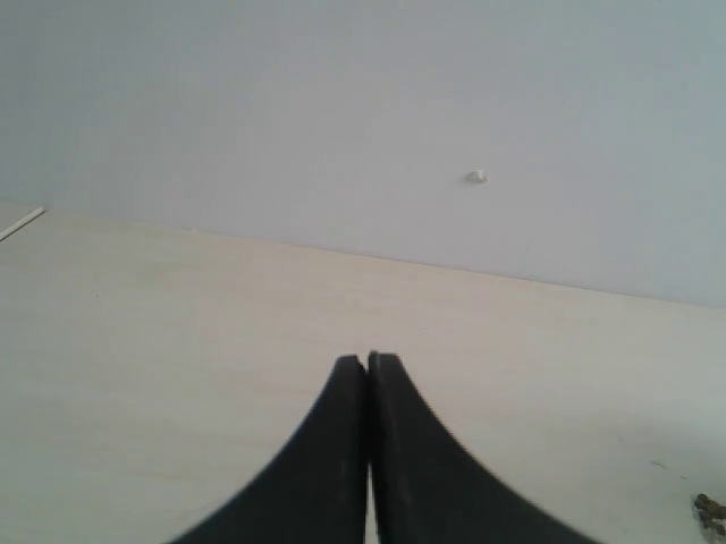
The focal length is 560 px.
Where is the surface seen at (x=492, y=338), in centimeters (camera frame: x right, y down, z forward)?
(13.8, 9.6, 58.5)

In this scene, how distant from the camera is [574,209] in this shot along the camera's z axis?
0.666m

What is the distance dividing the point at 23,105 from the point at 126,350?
13.81 inches

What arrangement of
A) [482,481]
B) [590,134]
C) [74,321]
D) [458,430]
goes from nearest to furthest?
1. [482,481]
2. [458,430]
3. [74,321]
4. [590,134]

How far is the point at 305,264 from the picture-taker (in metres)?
0.679

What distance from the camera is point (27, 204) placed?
0.705 metres

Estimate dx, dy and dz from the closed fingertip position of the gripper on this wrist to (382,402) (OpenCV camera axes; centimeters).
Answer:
(0.2, -0.6, -2.6)

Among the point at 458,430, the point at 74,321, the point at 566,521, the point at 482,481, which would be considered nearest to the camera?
the point at 482,481

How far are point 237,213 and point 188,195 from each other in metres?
0.062

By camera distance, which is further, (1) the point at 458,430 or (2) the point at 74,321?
(2) the point at 74,321

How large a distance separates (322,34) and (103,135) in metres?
0.283

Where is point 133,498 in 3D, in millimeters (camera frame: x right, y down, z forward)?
(-139, 154, 345)

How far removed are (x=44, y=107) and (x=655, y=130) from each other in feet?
2.232

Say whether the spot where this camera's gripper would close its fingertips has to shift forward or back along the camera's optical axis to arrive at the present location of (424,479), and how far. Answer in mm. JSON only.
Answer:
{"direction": "back", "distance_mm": 48}

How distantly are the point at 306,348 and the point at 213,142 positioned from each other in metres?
0.280

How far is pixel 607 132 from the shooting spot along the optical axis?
61.8 centimetres

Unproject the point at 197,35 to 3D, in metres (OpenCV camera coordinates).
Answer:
(-0.171, -0.222, 0.591)

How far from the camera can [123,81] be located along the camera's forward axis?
0.620m

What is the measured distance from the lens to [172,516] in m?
0.338

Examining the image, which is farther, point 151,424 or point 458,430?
point 458,430

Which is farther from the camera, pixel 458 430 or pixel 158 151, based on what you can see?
pixel 158 151

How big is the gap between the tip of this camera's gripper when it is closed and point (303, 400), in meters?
0.346

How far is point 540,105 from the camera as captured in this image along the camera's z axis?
0.608m

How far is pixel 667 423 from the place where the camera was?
496 millimetres

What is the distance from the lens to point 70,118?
645 mm

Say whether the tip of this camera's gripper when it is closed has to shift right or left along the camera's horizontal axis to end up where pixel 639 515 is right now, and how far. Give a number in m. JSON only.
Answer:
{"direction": "right", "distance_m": 0.192}
